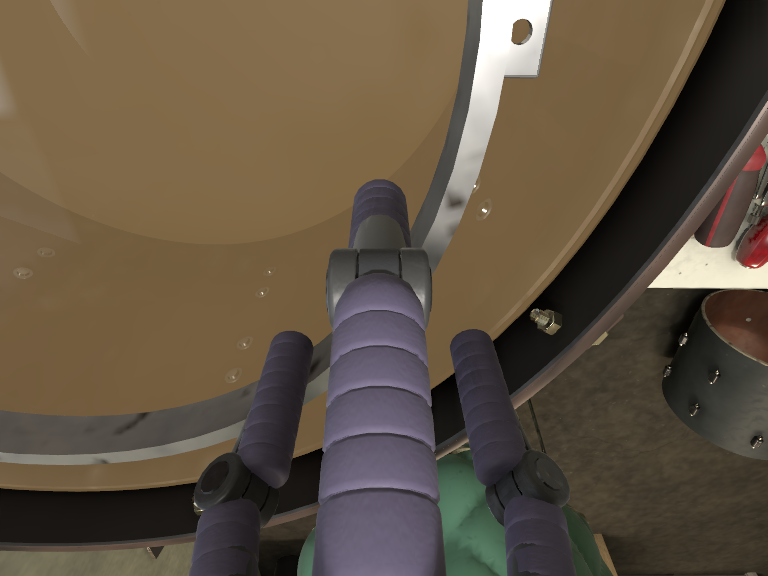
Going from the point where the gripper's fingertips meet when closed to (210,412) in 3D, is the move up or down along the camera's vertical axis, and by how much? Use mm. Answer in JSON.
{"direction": "down", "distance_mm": 41}

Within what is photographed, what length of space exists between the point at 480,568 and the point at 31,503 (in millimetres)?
380

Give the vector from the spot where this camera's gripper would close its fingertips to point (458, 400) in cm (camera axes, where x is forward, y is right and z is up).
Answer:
(5.9, 3.2, -3.6)

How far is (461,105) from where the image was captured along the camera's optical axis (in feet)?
0.397

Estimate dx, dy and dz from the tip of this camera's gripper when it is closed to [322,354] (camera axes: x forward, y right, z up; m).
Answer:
(0.042, -0.022, -0.014)

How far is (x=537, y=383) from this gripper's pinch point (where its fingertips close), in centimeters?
6.7

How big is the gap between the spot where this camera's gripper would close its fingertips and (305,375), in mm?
28

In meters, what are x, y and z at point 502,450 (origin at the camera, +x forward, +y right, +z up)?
(0.111, 0.028, -0.039)

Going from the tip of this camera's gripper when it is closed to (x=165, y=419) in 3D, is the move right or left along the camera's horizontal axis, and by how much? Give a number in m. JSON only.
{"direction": "left", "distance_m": 0.094}

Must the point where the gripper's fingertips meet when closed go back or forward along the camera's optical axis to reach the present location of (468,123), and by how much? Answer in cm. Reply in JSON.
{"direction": "back", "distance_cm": 1.8}

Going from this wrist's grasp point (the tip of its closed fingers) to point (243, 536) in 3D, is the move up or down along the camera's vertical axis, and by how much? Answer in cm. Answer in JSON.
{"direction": "down", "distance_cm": 4.2}

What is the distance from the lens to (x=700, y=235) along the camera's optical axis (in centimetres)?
45.7

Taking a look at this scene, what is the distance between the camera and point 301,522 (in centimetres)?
230.9

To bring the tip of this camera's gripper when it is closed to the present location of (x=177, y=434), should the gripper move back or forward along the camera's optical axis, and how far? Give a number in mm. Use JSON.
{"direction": "forward", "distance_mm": 58}

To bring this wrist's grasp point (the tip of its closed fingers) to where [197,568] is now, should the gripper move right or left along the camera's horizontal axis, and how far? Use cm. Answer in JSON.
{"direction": "left", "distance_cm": 3.7}

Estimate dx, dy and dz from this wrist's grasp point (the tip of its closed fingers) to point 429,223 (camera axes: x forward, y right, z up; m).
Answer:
(0.002, 0.014, 0.030)

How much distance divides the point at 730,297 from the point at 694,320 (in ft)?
0.602

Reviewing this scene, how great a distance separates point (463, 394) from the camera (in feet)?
0.430

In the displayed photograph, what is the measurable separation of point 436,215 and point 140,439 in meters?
0.158

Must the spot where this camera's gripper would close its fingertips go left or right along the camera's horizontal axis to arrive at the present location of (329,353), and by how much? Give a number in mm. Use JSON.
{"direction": "left", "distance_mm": 19}
